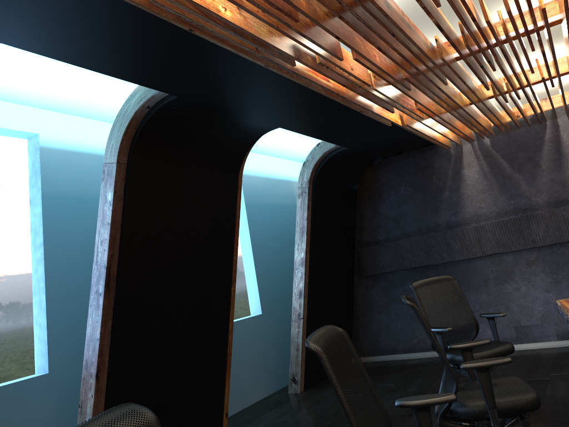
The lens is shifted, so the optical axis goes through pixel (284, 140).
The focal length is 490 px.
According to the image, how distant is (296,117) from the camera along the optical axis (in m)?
5.01

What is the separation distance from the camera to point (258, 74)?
12.5 feet

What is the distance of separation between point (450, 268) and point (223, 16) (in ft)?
19.5

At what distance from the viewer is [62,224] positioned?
4817 millimetres

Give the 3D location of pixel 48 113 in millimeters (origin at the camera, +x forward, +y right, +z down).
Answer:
(5053, -2446, -276)

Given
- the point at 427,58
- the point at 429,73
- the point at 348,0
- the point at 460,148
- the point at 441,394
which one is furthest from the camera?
the point at 460,148

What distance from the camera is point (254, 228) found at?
752cm

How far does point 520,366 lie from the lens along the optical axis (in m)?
5.79

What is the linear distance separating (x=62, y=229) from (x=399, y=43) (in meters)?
3.65

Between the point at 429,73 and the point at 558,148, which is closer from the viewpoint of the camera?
the point at 429,73

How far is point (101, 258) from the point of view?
402 centimetres

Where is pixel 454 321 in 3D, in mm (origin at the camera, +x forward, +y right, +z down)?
(4772, 1668, 1769)

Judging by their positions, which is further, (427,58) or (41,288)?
(41,288)

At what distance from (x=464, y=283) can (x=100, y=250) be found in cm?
532

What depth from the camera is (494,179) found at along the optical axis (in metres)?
7.12

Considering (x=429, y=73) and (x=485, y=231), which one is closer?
(x=429, y=73)

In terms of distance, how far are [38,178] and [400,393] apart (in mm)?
4596

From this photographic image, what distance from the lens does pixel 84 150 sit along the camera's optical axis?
530cm

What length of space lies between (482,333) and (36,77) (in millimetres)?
6540

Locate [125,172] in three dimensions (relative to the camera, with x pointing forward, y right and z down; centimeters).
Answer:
(417, -136, 27)

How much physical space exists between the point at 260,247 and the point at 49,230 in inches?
137

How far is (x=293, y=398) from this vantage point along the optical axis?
6225 mm

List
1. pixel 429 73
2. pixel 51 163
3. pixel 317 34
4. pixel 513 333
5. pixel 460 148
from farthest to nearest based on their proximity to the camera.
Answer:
pixel 460 148
pixel 513 333
pixel 51 163
pixel 429 73
pixel 317 34
